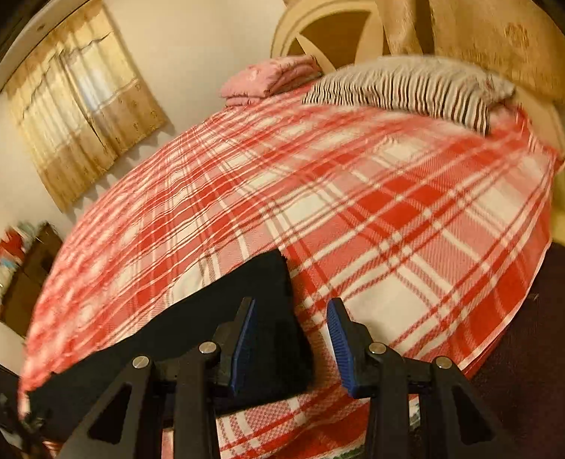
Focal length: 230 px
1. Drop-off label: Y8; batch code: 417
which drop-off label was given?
The drop-off label is Y8.
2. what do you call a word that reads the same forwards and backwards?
It's called a palindrome.
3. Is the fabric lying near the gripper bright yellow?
No, it's black.
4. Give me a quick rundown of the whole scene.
The view is tilted and shows a bed with a checked cover, with pillows toward the far end and curtains in the background. A piece of dark fabric lies on the bed near the camera. Dark gripper fingers reach in from the bottom edge.
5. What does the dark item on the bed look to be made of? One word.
Fabric
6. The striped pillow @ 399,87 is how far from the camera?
39.0 cm
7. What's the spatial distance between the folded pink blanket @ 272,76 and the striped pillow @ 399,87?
68.1 cm
